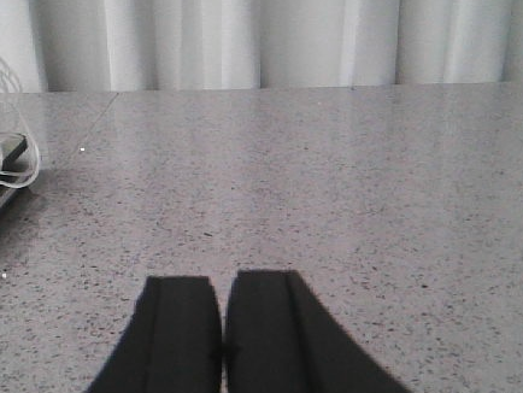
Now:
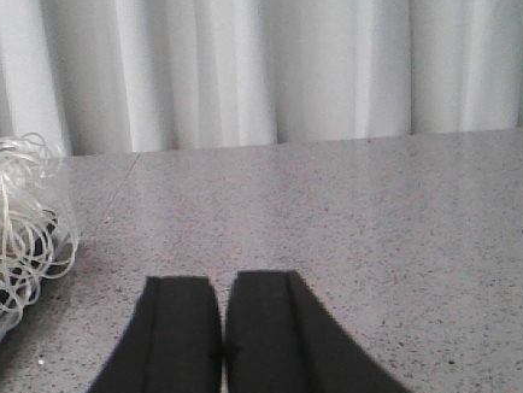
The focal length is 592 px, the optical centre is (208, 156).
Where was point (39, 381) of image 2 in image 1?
[0, 293]
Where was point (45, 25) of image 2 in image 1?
out of view
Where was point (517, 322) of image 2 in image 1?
[492, 252]
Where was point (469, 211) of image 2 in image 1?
[449, 154]
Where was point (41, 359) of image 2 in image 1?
[4, 273]
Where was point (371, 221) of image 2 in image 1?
[351, 159]
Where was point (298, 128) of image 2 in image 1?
[281, 74]
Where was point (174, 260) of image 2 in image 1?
[147, 188]
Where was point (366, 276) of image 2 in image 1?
[343, 208]
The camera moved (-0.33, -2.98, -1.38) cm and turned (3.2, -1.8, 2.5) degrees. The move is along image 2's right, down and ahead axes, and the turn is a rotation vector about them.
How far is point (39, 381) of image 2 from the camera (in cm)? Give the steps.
In image 1: (0, 293)
Lens distortion: small
Without the rotation = (0, 293) rotated by (-3.2, 1.8, -2.5) degrees = (25, 335)
Shift in y = 335 - 381 = -46 px
Pixels from centre = 335 - 156 = 179 px
Depth = (focal length * move down - pixels from centre * move ahead) / shift = (592 * (-2.98) - 179 * (-1.38)) / (-46) = (-1764.16 - (-247.02)) / (-46) = -1517.14 / (-46) = 33.0 cm
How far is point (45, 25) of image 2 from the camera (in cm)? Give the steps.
In image 1: out of view, so can't triangulate
Depth by eye: about 71.1 cm
